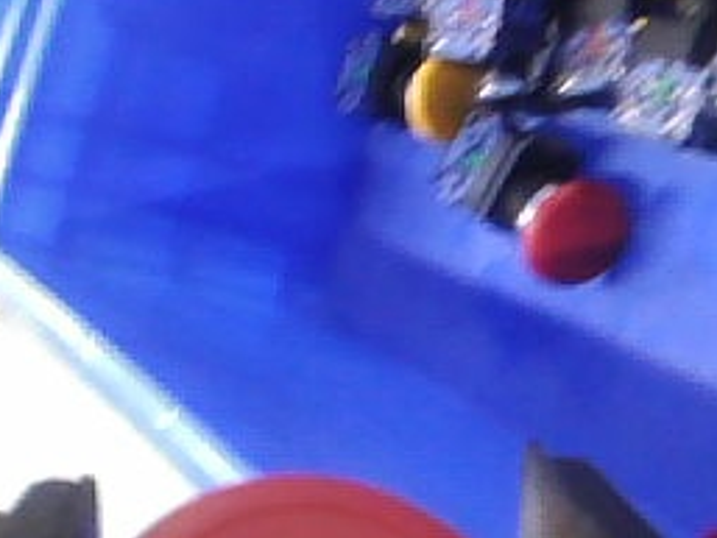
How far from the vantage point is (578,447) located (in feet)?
1.546

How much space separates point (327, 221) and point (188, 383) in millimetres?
221

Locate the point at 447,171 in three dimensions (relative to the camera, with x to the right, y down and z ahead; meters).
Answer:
(0.034, -0.037, 0.519)

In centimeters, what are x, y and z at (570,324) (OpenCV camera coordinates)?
(7.4, 1.9, 48.7)

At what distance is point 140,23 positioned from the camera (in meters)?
0.547

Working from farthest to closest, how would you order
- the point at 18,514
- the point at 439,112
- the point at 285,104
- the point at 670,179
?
1. the point at 285,104
2. the point at 439,112
3. the point at 670,179
4. the point at 18,514

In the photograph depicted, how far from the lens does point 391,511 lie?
4.39 inches

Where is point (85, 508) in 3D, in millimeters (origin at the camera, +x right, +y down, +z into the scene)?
(-21, 18, 106)

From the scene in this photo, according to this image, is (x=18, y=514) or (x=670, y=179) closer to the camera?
(x=18, y=514)

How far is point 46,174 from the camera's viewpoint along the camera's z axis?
21.35 inches

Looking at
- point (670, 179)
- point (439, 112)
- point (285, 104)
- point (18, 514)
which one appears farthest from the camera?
point (285, 104)

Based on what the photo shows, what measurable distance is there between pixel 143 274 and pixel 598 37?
212 millimetres

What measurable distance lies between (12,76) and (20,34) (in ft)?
0.060

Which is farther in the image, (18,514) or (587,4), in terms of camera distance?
(587,4)

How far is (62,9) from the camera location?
0.530 metres

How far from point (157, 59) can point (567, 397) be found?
8.43 inches

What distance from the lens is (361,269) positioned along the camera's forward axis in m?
0.596

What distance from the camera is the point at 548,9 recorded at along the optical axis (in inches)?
18.83

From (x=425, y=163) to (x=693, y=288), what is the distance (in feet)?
0.518

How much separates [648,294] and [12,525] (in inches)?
14.88

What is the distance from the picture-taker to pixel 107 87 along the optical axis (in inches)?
21.52

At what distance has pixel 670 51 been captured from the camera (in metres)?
0.436

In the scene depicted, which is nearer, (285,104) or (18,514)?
(18,514)
